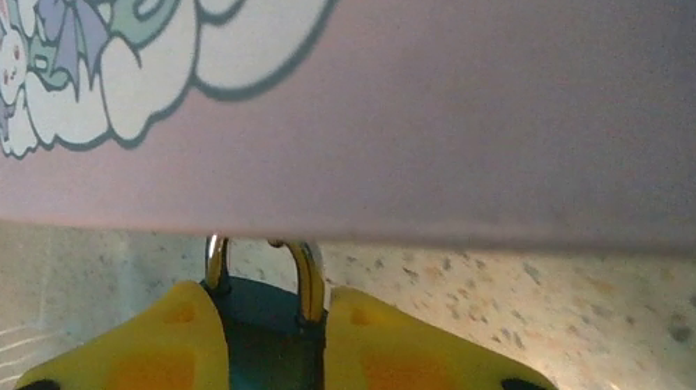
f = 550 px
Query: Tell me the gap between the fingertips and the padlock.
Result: 1.0 centimetres.
